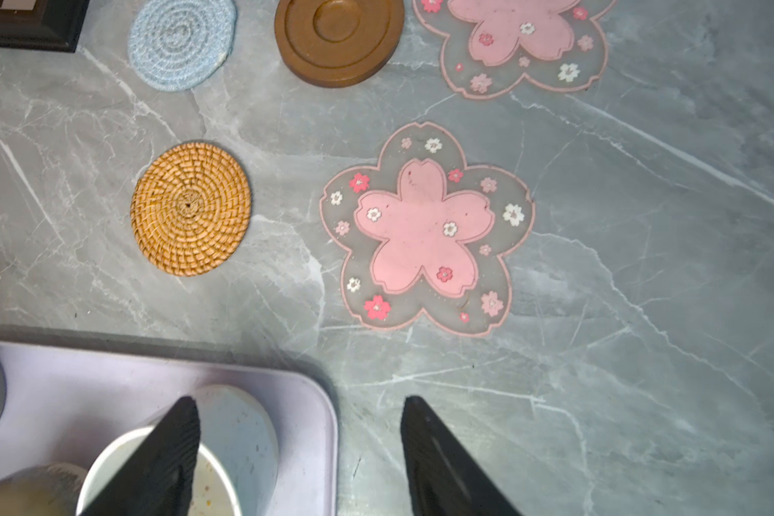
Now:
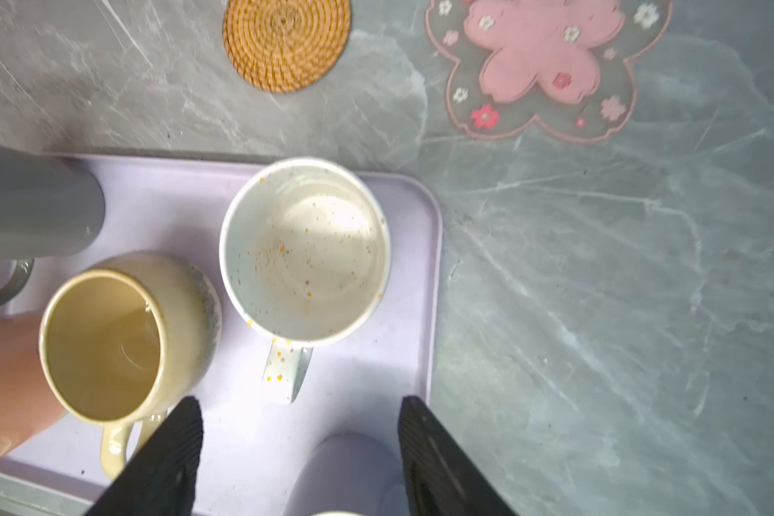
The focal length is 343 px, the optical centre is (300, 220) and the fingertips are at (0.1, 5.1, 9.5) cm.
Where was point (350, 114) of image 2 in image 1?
[252, 298]
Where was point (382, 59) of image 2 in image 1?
[281, 244]
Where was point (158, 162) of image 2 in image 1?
[62, 350]
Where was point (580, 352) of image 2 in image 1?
out of view
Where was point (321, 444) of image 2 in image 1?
out of view
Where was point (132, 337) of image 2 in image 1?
out of view
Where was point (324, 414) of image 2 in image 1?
out of view
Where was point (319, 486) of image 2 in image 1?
out of view
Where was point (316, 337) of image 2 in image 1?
out of view
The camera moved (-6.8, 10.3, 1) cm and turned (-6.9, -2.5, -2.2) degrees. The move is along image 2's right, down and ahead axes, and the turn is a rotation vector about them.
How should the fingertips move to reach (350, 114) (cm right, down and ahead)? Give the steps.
Match in image 1: (252, 298)
Lens distortion: small, but non-square pixels can throw off triangulation
Depth by eye ~ 27.3 cm
Right of the camera ~ 4.0 cm
Down from the camera ~ -7.9 cm
Offset = (right, down, depth) - fingertips = (4.0, -7.9, 27.3) - (0.1, 5.1, 9.5) = (3.9, -13.0, 17.8) cm
Between the fingers? no
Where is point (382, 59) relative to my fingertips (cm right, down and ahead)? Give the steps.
Match in image 1: (281, 244)
Lens distortion: small, but non-square pixels can throw off triangulation
Depth by eye ~ 27.1 cm
Right of the camera ~ 6.5 cm
Down from the camera ~ -11.9 cm
Offset = (right, down, depth) - fingertips = (6.5, -11.9, 27.1) - (0.1, 5.1, 9.5) = (6.4, -17.0, 17.6) cm
Between the fingers? no
